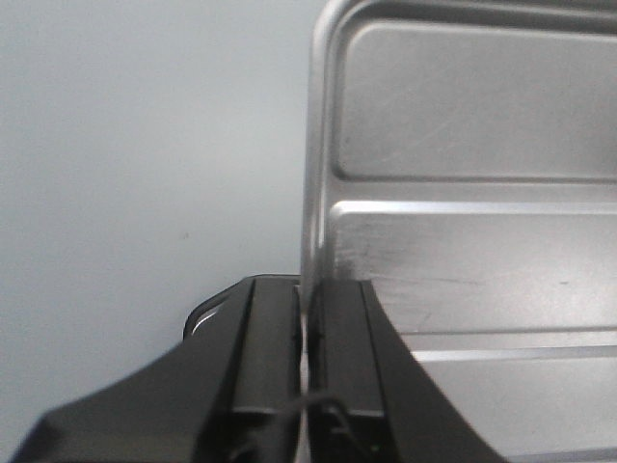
### Find the real distance, not the image one, between the surface at (463, 117) and the surface at (348, 103). Report lengths in cm.
3.2 cm.

### From this vantage point, how far off is the surface at (463, 117) in cm?
12.8 cm.

### What's the camera's distance to the surface at (336, 24) in cm?
11.3 cm.

### What's the camera depth reading for the surface at (348, 103) in cm?
12.3 cm.

### Looking at this photo, would you say the surface at (294, 427) is nearer to the camera than the surface at (507, 278)?
Yes.

### The surface at (543, 215) to the surface at (507, 278), how far in cm?
2.1 cm.

